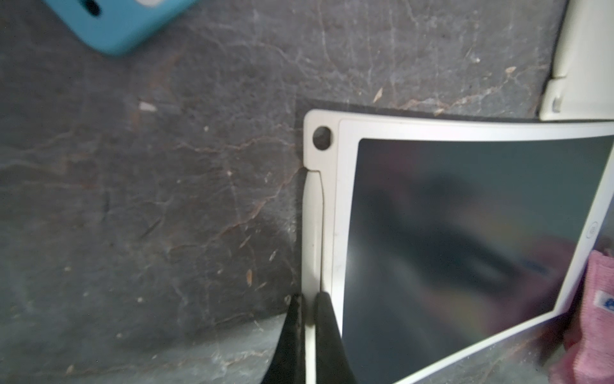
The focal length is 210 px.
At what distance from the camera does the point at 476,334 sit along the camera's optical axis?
15.4cm

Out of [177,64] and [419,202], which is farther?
[419,202]

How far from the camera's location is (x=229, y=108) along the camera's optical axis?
6.9 centimetres

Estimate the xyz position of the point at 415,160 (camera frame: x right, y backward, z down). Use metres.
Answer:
(0.047, -0.094, -0.011)

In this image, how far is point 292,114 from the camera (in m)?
0.075

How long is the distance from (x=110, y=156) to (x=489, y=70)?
0.493 ft

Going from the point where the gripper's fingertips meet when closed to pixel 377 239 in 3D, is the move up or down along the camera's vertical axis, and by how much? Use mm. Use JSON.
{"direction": "up", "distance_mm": 28}

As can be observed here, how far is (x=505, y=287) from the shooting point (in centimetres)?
14.6

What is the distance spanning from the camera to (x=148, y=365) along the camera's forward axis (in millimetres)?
82

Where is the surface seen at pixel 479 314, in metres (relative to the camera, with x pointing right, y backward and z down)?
(0.118, -0.147, 0.082)

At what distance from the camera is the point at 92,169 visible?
0.062m

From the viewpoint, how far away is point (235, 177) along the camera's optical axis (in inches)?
2.94

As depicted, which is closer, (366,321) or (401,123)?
(401,123)

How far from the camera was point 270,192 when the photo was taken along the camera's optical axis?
0.263ft

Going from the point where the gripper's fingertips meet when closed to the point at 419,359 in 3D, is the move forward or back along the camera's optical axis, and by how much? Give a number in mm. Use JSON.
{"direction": "forward", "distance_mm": 42}

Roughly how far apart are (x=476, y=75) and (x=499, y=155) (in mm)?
42

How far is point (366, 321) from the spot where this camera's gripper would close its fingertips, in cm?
3.6

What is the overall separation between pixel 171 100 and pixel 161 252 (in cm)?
4.7

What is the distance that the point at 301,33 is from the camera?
0.069m

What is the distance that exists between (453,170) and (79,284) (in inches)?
5.93

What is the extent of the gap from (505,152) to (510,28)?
53 millimetres

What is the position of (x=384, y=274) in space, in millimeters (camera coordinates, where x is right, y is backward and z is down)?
(38, -106, 40)

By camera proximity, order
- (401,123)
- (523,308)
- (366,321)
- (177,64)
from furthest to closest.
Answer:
(523,308), (366,321), (401,123), (177,64)

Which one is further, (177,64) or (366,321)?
(366,321)

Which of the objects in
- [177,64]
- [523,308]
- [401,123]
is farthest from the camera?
[523,308]

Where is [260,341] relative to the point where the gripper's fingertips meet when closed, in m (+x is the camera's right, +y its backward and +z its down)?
(-0.021, 0.000, 0.014)

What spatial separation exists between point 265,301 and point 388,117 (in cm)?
8.7
